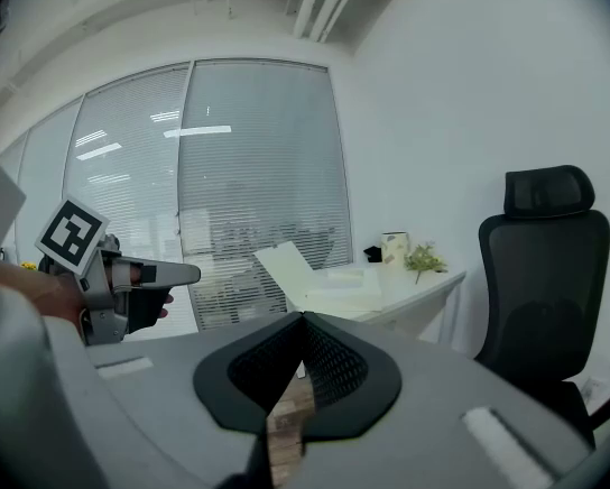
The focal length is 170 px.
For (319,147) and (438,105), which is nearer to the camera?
(438,105)

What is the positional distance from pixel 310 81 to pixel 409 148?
0.91m

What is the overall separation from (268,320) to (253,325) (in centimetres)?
1.0

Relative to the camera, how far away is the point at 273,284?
1041mm

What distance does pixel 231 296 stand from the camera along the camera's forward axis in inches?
38.27

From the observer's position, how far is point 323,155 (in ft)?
3.46

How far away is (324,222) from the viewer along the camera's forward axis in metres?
1.10

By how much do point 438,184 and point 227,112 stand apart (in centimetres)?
133.9

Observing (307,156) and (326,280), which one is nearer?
(326,280)

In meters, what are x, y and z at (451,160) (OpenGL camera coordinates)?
(0.727, 0.401, -0.622)

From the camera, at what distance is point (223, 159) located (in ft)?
2.93

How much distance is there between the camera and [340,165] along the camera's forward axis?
1.09 m

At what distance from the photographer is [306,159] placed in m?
1.03

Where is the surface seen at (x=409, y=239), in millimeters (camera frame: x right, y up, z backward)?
(653, 24, -958)

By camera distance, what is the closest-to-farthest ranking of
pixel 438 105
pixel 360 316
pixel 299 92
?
1. pixel 360 316
2. pixel 438 105
3. pixel 299 92

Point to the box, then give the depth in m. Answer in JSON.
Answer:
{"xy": [315, 276], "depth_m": 0.876}

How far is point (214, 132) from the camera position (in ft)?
2.81

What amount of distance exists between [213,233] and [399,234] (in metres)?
1.10
